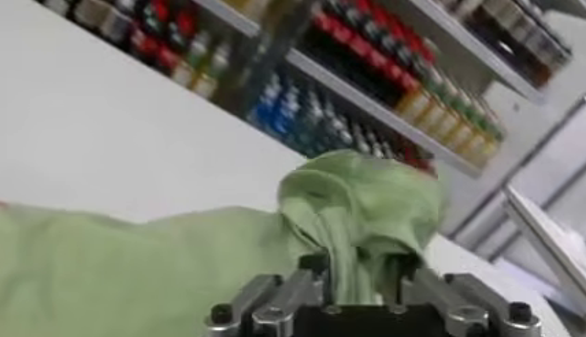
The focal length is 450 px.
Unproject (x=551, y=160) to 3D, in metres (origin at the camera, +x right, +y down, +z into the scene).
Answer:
(1.473, -0.041, 2.435)

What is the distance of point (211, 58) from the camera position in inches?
53.92

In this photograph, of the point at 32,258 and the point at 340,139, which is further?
the point at 340,139

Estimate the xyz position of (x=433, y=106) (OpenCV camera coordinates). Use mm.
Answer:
(482, -213, 1497)

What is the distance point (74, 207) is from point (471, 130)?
4.845 feet

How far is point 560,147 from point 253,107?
6.244 feet

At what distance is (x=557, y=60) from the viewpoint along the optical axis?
1485 mm

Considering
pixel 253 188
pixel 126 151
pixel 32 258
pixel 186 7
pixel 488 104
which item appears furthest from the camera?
pixel 488 104

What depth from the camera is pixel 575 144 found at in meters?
2.391

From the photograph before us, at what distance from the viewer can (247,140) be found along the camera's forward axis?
1.798 feet

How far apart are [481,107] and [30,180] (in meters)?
1.543

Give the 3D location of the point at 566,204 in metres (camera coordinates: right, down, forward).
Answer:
(1.643, 0.220, 2.564)

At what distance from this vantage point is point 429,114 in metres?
1.512

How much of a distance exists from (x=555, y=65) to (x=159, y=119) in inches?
59.41

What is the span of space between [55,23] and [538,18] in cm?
144.9

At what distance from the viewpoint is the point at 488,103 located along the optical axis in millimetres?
1772

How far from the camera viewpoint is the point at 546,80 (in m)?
1.534

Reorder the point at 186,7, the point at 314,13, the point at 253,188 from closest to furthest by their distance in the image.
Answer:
1. the point at 253,188
2. the point at 314,13
3. the point at 186,7

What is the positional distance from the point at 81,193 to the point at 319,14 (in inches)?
43.87

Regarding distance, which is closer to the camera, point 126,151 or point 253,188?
point 126,151

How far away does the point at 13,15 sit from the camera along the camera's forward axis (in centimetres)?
44.5

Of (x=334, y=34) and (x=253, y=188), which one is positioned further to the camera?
(x=334, y=34)

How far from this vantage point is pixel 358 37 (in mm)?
1370
